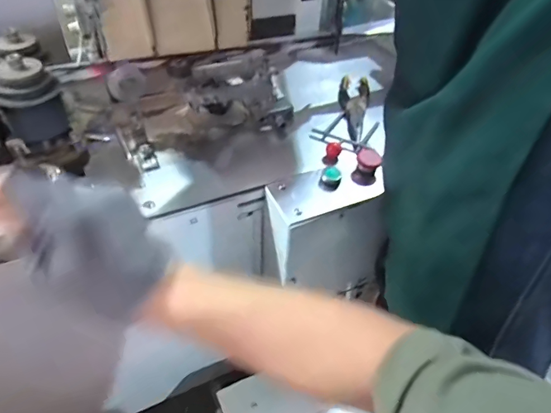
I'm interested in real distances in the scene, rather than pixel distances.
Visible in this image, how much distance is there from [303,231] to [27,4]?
0.582 meters

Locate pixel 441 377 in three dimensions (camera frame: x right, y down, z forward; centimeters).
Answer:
(10.4, 10.6, 26.6)

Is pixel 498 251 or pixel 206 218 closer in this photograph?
pixel 498 251

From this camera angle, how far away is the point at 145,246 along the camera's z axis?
31.5cm

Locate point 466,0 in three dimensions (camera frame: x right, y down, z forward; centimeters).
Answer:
(12.9, -13.9, 28.7)

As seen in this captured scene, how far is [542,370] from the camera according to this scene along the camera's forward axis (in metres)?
0.399

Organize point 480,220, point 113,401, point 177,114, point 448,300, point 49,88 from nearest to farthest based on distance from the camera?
point 480,220, point 448,300, point 49,88, point 177,114, point 113,401

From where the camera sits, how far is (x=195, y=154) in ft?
2.166

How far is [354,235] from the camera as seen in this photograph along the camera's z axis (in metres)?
0.748

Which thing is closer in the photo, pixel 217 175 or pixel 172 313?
pixel 172 313

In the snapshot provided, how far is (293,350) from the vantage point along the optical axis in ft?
1.032

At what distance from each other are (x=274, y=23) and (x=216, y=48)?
27.5cm

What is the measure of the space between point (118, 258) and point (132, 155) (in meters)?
0.358

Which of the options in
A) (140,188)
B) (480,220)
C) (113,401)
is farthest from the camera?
(113,401)

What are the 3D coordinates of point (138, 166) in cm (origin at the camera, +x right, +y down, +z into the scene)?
(-18.9, -5.5, 60.3)

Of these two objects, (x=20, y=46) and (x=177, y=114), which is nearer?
(x=20, y=46)

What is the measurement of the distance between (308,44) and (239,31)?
0.373ft

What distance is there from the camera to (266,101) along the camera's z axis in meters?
0.682

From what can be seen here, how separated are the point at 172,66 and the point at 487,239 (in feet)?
1.497

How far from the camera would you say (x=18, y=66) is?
1.654ft

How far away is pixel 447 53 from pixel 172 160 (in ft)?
1.310

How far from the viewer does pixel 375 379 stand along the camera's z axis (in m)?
0.300

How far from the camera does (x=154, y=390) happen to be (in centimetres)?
83.9
